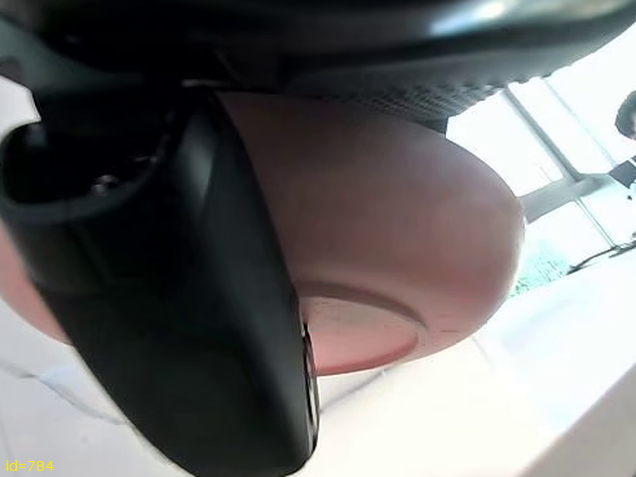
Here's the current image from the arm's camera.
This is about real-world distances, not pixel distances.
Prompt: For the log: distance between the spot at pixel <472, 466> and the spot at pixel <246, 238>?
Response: 18.1 centimetres

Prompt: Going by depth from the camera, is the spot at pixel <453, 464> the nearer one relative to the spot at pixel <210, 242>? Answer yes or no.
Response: no

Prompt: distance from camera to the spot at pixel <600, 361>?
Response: 22.9 centimetres

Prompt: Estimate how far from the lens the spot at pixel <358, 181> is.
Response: 7.2 centimetres

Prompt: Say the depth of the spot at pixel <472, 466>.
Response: 18.1 centimetres

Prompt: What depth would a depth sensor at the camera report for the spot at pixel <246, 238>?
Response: 5.8 centimetres

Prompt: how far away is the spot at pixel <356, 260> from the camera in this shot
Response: 7.7 centimetres

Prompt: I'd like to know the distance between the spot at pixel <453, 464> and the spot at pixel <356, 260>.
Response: 16.7 centimetres

